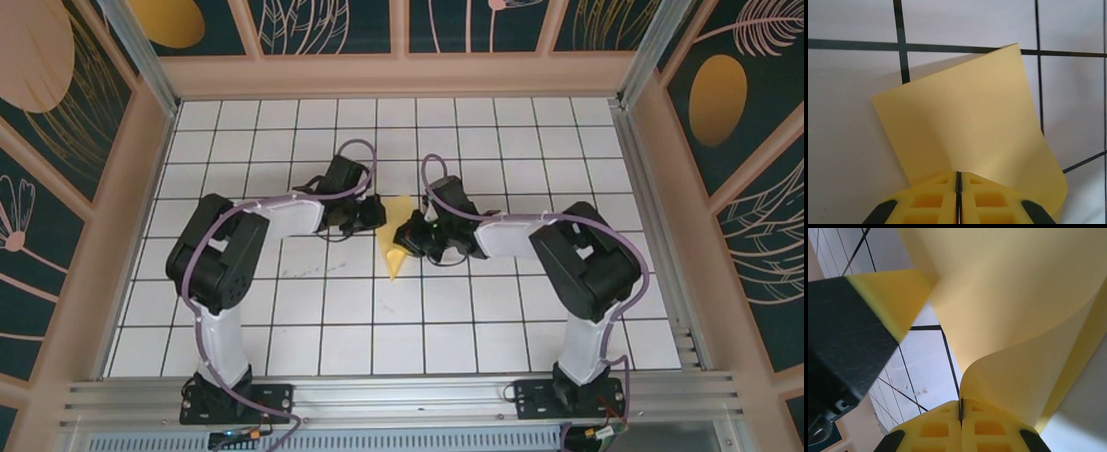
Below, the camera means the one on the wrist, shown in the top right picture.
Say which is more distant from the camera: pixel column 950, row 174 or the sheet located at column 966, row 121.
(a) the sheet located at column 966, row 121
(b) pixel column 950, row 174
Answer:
a
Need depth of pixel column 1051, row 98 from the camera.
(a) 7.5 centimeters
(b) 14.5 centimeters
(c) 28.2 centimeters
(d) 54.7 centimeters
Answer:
b
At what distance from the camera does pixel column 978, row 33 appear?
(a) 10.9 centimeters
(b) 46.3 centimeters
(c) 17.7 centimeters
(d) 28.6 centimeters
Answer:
a
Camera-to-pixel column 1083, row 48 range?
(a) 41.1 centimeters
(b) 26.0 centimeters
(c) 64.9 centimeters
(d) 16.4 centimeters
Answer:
d
